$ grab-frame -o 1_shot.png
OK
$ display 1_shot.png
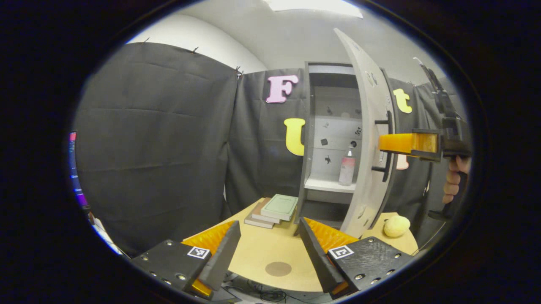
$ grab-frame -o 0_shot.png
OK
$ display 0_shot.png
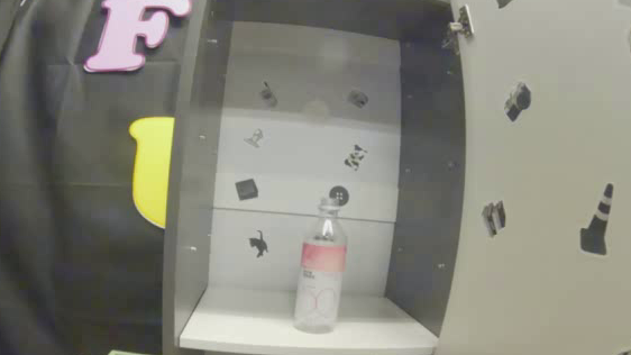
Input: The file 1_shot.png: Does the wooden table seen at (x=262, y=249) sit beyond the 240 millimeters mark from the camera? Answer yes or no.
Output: Yes
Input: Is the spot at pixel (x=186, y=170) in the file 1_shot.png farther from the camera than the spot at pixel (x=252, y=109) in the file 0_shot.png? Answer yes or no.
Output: Yes
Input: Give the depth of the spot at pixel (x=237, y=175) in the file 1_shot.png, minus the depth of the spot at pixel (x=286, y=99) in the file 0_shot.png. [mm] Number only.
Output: 484
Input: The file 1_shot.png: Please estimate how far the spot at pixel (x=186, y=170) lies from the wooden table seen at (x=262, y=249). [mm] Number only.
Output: 822
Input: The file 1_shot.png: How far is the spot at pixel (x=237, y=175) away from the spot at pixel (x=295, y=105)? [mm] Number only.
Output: 883
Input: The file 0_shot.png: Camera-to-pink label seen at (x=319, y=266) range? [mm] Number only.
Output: 485
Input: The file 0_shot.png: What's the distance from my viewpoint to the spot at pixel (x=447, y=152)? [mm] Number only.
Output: 546
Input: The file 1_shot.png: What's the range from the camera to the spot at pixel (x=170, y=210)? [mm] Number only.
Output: 753
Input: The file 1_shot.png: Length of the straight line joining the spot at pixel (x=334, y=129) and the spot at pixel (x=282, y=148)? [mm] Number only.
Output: 455
